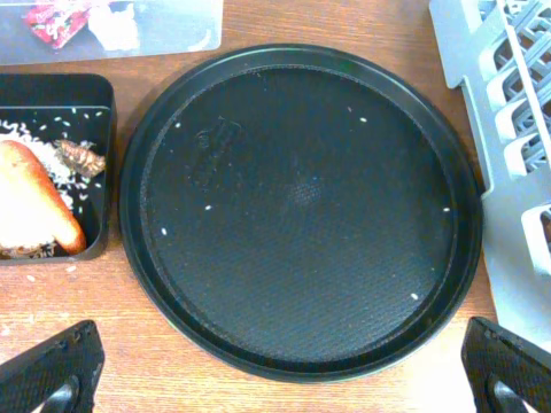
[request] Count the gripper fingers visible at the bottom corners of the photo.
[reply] Two gripper fingers
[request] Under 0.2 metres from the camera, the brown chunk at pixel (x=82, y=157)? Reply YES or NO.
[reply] NO.
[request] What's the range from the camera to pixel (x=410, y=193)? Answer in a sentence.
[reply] Pixel (x=410, y=193) sits about 0.399 metres away.
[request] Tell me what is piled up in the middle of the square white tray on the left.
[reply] The tray on the left is black, not white, and it holds an orange-and-pale chunk and a small brown piece among white bits.
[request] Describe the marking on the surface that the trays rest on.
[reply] It has a brown wood-grain pattern with fine lines running across it.
